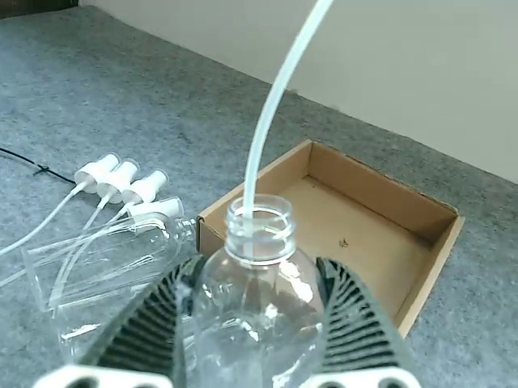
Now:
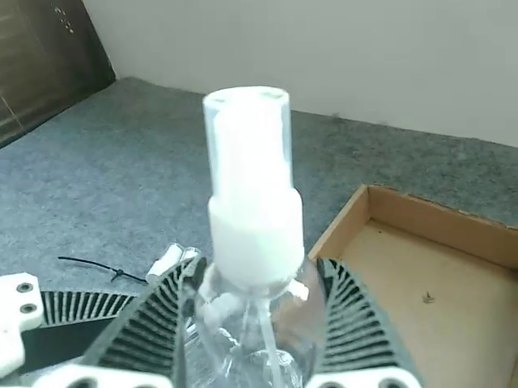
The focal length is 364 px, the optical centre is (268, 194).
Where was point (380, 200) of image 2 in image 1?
[321, 157]
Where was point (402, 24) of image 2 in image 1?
[371, 16]
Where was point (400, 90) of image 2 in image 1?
[355, 79]
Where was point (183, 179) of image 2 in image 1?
[132, 106]
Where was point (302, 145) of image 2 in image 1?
[258, 106]
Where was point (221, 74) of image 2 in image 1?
[193, 26]
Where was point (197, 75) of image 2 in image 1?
[168, 21]
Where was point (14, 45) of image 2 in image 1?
out of view
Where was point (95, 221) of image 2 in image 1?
[27, 121]
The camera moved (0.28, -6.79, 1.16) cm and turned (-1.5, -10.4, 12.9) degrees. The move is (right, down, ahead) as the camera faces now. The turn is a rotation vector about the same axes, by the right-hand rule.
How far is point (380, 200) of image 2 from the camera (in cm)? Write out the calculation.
Same point in image 1: (321, 157)
Lens distortion: small
With the camera's turn undone = (321, 157) rotated by (1.5, 10.4, -12.9) degrees = (379, 127)
Disparity in y = 127 - 200 = -73 px
Pixels from centre = 127 - 194 = -67 px
Depth = (focal length * move down - pixels from centre * move ahead) / disparity = (364 * (-6.79) - (-67) * 1.16) / (-73) = (-2471.56 - (-77.72)) / (-73) = -2393.84 / (-73) = 32.8 cm
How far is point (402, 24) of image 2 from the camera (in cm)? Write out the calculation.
Same point in image 1: (371, 16)
Lens distortion: small
With the camera's turn undone = (371, 16) rotated by (1.5, 10.4, -12.9) degrees = (400, -35)
Disparity in y = -35 - 24 = -59 px
Pixels from centre = -35 - 194 = -229 px
Depth = (focal length * move down - pixels from centre * move ahead) / disparity = (364 * (-6.79) - (-229) * 1.16) / (-59) = (-2471.56 - (-265.64)) / (-59) = -2205.92 / (-59) = 37.4 cm
